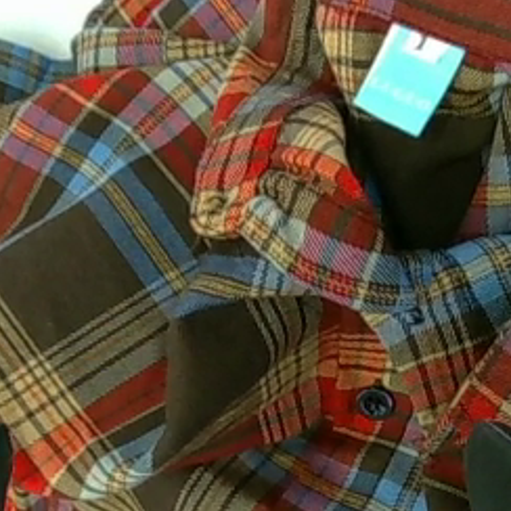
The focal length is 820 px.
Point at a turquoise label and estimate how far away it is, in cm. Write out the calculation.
Pixel: (409, 82)
Endpoints: (385, 123), (429, 37)
Size in pixels = sqrt((429 - 385)^2 + (123 - 37)^2) = 97 px
Actual size ≈ 2.5 cm
Depth = focal length * actual size / size in pixels = 820 * 2.5 / 97 = 21.1 cm
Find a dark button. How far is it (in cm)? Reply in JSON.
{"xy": [371, 403], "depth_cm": 27.6}
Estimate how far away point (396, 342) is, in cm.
22.7
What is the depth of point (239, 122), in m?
0.247
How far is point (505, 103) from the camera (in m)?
0.223
